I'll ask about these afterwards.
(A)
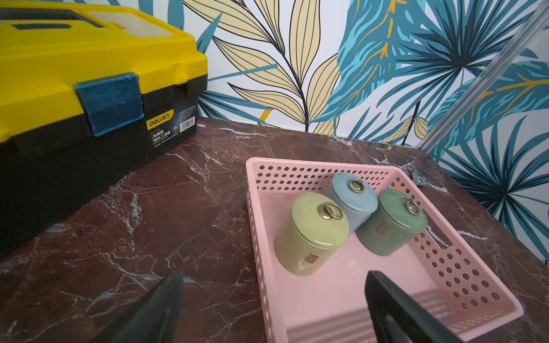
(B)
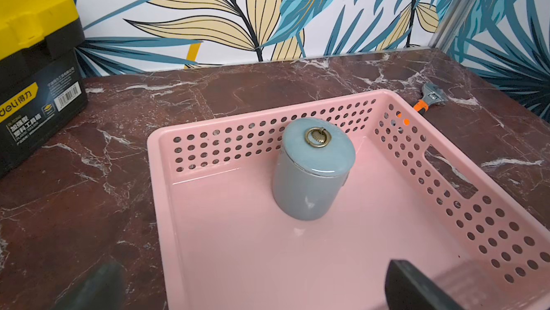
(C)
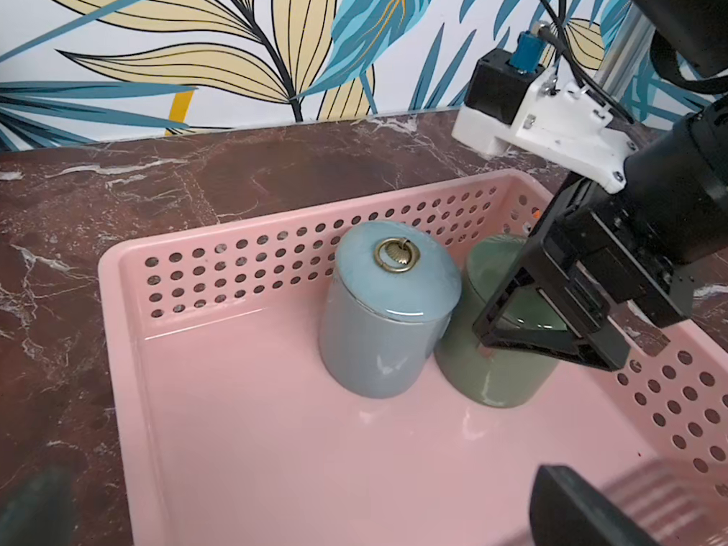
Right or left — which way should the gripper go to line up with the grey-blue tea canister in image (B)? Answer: Right.
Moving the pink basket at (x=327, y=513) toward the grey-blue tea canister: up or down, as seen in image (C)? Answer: Up.
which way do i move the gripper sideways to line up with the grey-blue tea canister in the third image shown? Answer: Right.
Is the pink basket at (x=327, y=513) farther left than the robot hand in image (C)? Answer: No.
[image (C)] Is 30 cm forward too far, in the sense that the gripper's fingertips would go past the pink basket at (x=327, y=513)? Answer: Yes.
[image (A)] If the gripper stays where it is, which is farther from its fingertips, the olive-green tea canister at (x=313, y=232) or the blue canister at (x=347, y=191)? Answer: The blue canister.
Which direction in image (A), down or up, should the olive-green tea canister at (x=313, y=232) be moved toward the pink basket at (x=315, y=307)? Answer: Down.
